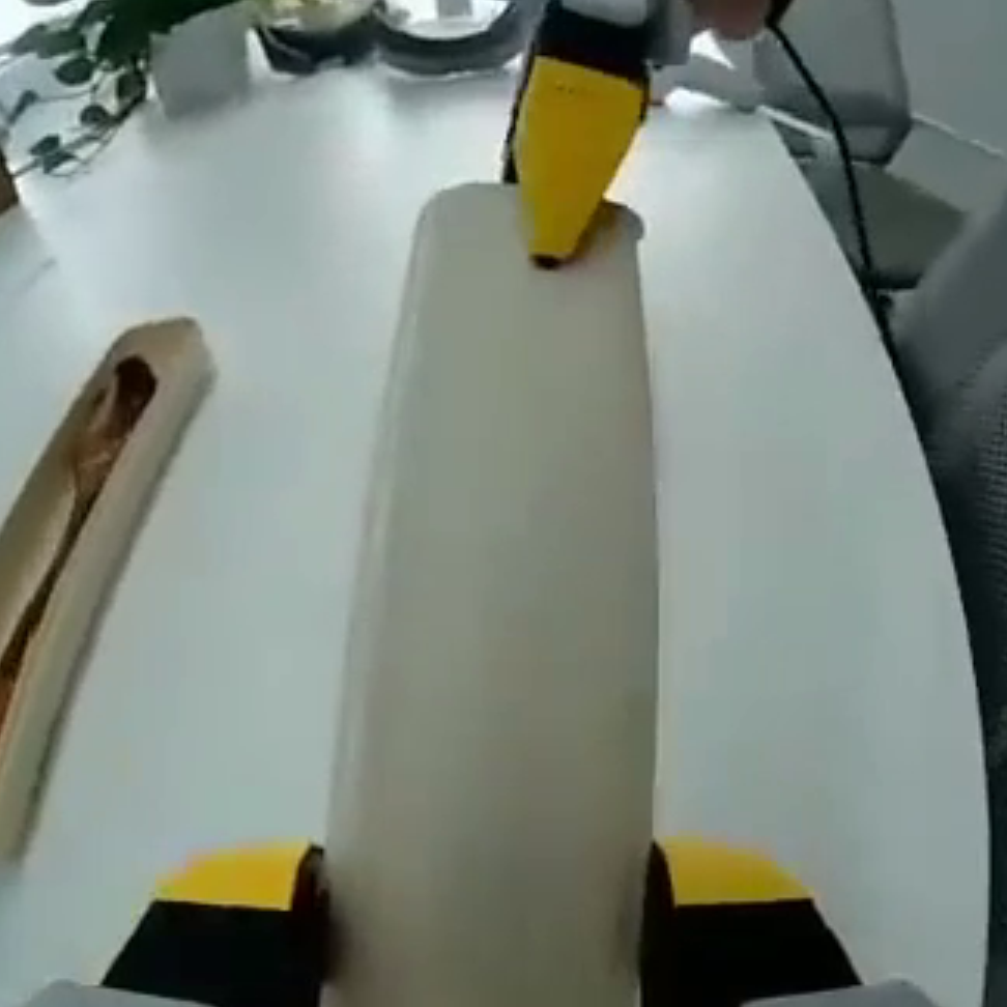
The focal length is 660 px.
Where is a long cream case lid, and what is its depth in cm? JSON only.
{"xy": [492, 725], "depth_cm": 10.1}
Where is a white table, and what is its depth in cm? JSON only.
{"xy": [250, 725], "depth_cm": 17.7}
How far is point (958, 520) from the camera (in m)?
0.224
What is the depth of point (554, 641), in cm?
10.6
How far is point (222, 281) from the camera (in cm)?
32.9
